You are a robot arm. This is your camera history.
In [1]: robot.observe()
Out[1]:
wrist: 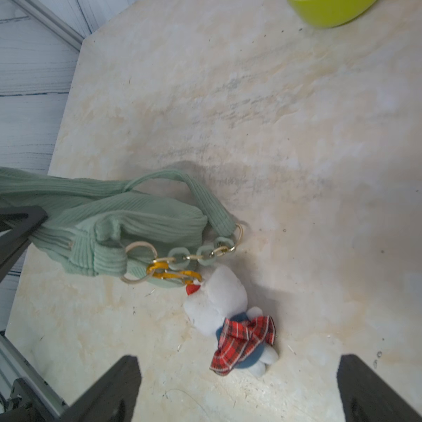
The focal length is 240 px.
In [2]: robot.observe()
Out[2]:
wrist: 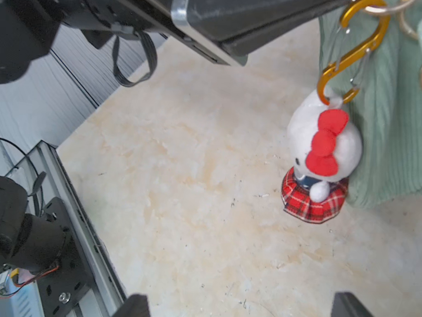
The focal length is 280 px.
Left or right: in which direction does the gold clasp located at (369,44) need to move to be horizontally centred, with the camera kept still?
left
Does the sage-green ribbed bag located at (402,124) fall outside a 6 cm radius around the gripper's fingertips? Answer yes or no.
yes
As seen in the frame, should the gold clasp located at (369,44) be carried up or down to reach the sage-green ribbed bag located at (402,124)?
down
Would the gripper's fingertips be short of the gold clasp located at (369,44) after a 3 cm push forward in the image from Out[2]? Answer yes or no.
yes
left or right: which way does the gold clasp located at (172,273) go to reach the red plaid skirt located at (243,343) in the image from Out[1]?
right
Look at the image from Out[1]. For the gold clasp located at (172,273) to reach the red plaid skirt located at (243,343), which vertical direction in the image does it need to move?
down
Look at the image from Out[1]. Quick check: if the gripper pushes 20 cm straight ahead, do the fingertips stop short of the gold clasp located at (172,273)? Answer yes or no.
no
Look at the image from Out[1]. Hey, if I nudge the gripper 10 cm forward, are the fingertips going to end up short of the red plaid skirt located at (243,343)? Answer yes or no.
no
